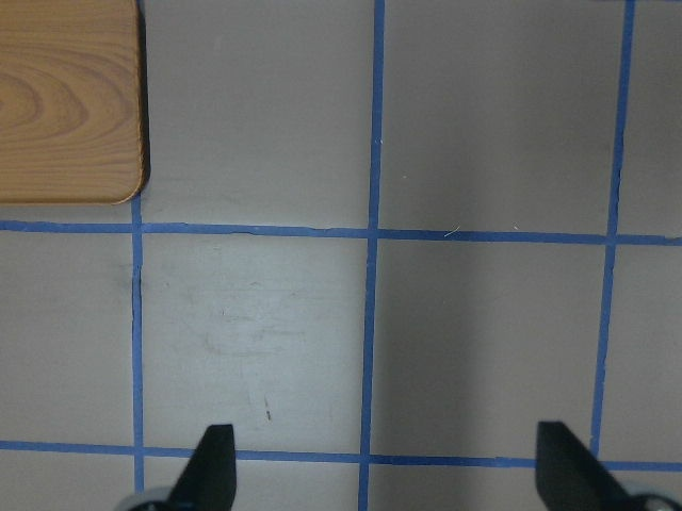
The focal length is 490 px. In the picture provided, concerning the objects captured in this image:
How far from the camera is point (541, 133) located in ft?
1.60

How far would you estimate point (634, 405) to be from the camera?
0.51m

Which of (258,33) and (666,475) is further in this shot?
(666,475)

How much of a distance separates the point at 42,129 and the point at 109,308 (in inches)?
7.55

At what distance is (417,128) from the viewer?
1.604ft

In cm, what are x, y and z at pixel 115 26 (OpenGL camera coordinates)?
(-22.6, 22.5, -48.3)

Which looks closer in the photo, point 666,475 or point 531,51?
point 531,51

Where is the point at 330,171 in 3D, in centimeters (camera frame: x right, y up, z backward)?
(-1.5, 8.3, -49.5)

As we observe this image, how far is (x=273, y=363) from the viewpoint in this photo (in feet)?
1.68

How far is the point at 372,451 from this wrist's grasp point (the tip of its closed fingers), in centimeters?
39.0

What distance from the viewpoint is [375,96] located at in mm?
487

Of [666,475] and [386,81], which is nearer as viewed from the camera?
[386,81]

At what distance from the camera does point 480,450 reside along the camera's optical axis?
51.8 cm

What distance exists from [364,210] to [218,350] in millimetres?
210

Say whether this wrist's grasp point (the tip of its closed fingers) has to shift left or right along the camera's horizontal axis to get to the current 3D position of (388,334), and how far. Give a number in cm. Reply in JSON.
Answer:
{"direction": "right", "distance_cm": 3.2}

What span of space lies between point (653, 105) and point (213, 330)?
0.49 m

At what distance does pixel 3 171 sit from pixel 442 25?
463 millimetres

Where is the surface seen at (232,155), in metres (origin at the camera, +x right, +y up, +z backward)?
(-0.113, 0.099, -0.495)

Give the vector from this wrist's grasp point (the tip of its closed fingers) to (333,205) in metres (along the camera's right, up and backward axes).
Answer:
(-0.025, 0.108, -0.337)

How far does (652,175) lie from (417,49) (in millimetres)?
265

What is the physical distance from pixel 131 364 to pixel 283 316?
16.9 cm

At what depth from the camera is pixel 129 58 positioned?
48.5 centimetres

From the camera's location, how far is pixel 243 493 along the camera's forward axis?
526 millimetres

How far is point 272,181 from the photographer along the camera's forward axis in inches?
19.54

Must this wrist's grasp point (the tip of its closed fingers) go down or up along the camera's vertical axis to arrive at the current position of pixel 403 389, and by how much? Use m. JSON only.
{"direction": "down", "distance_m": 0.082}
